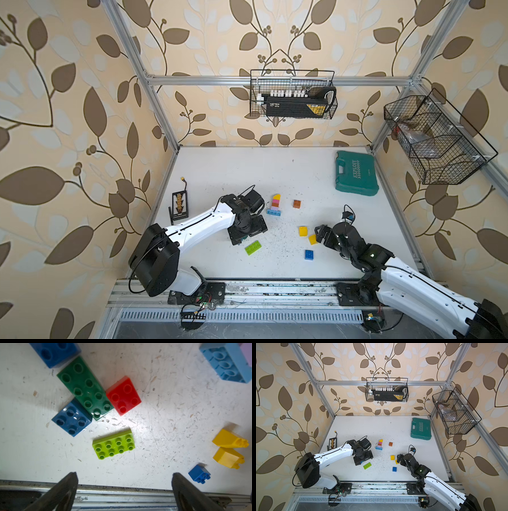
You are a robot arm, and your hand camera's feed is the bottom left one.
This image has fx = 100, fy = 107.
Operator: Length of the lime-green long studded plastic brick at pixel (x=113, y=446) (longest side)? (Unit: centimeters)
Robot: 6.0 cm or so.
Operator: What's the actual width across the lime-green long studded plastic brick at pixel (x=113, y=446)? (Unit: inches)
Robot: 1.3 in or so.
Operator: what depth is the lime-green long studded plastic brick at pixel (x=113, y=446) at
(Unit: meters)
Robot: I'd estimate 0.157 m.
